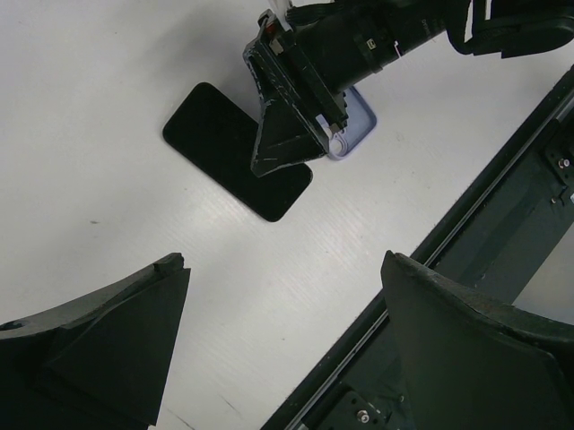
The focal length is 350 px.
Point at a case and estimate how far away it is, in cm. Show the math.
Position in the image: (357, 125)
Endpoints: (345, 157), (364, 98)
Size in pixels = √((364 - 345)² + (157 - 98)²) = 62 px
Physical size ≈ 7.3 cm
Depth = focal length × physical size / size in pixels = 350 × 7.3 / 62 = 41.2 cm
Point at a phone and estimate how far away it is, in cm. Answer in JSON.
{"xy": [224, 143], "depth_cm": 35.7}
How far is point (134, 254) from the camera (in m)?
0.34
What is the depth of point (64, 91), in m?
0.32
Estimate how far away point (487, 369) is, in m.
0.07
